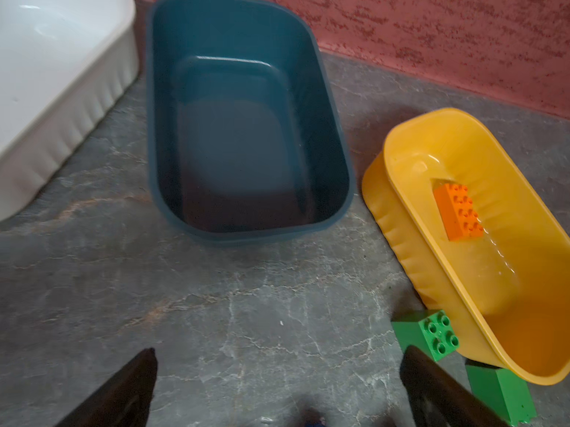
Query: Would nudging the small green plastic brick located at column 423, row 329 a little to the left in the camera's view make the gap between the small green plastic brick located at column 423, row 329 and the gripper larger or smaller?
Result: Smaller
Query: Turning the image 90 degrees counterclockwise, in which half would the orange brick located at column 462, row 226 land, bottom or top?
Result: Top
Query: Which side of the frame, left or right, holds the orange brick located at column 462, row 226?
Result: Right
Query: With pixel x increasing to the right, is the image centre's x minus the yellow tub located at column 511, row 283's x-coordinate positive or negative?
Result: Negative
